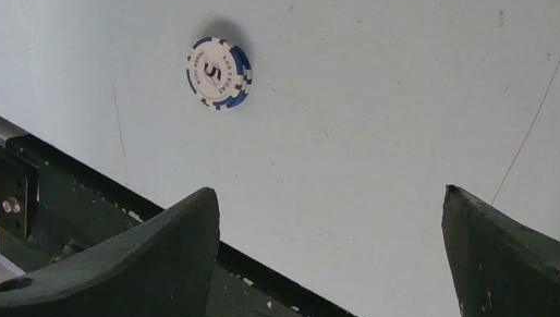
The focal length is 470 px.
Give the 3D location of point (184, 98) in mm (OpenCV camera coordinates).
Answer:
(-60, -39, 307)

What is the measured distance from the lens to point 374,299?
0.270 meters

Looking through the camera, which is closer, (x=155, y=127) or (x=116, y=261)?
(x=116, y=261)

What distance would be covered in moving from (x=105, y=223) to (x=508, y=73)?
307mm

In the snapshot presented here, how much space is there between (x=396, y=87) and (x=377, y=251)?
0.093 meters

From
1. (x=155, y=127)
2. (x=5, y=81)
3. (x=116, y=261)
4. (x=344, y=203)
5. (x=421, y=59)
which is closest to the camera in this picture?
(x=116, y=261)

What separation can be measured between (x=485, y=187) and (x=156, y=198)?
225mm

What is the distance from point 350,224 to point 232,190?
0.270ft

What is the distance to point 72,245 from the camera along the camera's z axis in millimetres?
404

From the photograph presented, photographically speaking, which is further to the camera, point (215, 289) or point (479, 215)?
point (215, 289)

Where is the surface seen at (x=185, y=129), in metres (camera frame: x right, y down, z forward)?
(-0.060, -0.019, 0.314)

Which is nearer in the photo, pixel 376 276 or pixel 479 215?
pixel 479 215

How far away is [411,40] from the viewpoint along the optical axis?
221 mm

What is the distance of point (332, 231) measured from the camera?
0.274 m

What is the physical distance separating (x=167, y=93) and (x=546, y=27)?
22.6 cm

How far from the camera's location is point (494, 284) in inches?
3.83

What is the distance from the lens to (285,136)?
27.4 cm

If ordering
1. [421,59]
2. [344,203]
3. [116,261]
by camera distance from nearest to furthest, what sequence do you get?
[116,261]
[421,59]
[344,203]

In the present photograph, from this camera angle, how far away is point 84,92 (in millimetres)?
357

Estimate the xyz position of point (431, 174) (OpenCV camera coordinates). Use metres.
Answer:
(0.078, 0.008, 0.233)

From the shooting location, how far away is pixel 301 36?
25.3cm

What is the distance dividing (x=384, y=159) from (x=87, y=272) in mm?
184

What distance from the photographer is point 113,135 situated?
0.351m
